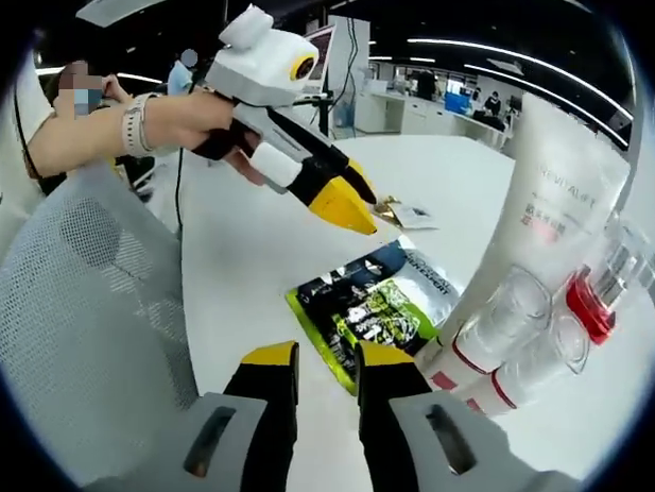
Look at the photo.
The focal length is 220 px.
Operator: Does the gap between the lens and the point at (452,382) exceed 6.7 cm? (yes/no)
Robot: Yes
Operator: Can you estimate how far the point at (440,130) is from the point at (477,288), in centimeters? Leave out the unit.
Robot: 268.6
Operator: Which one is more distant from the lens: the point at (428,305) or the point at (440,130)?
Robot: point at (440,130)
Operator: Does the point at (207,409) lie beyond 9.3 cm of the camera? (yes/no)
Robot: No
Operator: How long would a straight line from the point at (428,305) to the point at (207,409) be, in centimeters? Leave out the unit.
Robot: 19.5
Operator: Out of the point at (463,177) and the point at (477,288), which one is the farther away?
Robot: point at (463,177)
